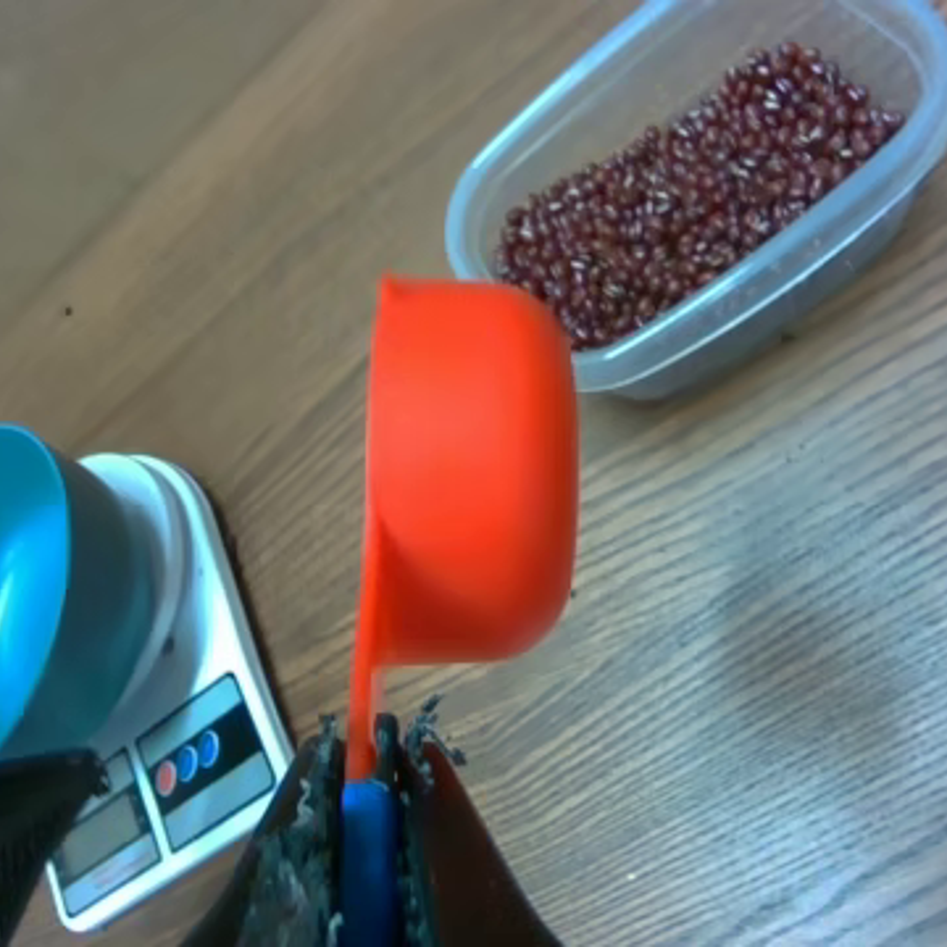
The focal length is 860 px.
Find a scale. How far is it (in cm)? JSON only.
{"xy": [188, 745], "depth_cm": 38.7}
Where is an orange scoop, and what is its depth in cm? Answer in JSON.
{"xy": [469, 540], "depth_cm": 9.5}
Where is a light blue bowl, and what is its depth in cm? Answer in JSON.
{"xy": [9, 580], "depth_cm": 45.6}
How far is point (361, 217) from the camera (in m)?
0.46
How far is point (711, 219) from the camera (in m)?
0.30
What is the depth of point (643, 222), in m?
0.31
